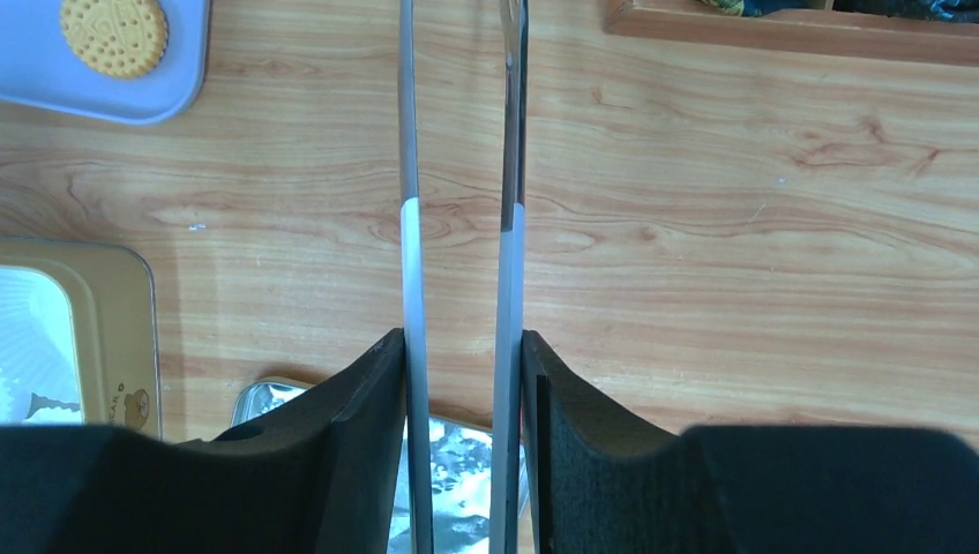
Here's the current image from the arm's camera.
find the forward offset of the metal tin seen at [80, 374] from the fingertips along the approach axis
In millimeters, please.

34 millimeters

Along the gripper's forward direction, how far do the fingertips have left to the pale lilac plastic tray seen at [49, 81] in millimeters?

162 millimeters

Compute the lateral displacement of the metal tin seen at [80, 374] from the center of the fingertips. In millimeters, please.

Left 189 millimeters

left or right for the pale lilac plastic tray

Left

